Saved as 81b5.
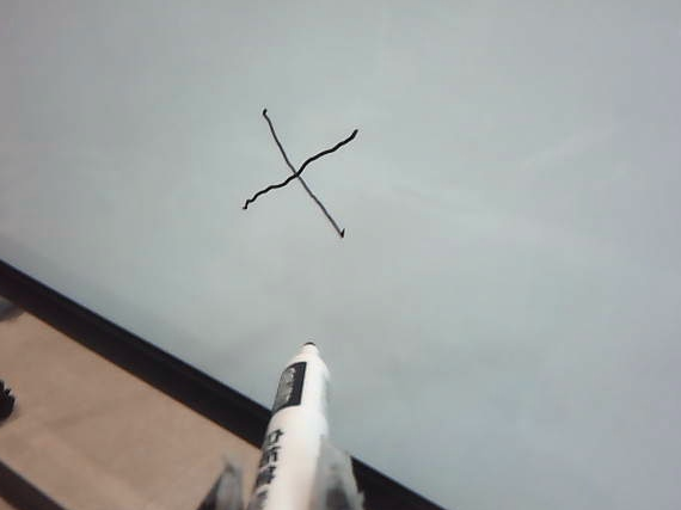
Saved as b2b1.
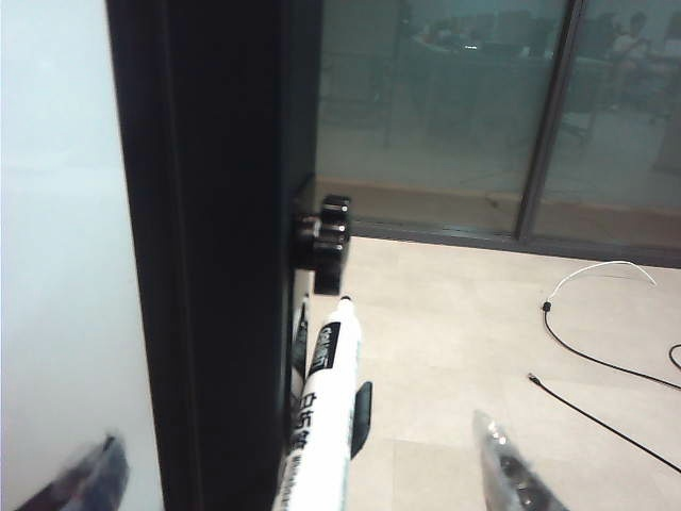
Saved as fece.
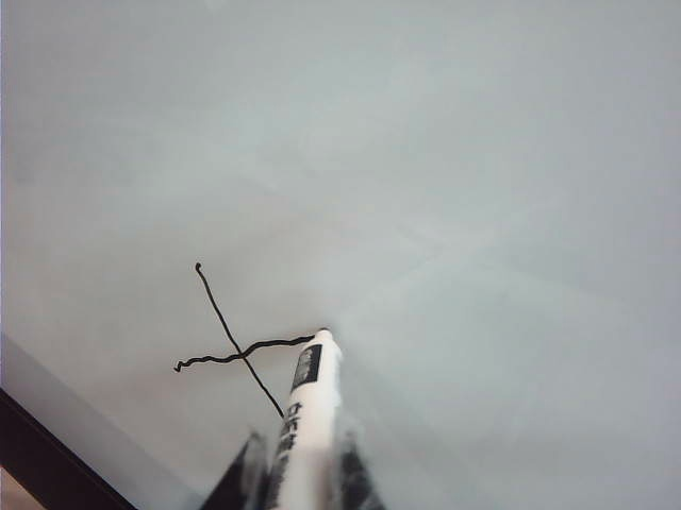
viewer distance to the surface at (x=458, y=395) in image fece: 17 centimeters
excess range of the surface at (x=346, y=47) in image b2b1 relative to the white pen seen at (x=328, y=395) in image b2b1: 173 centimeters
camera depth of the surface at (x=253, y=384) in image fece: 22 centimeters
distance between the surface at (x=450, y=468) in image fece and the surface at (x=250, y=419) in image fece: 10 centimeters
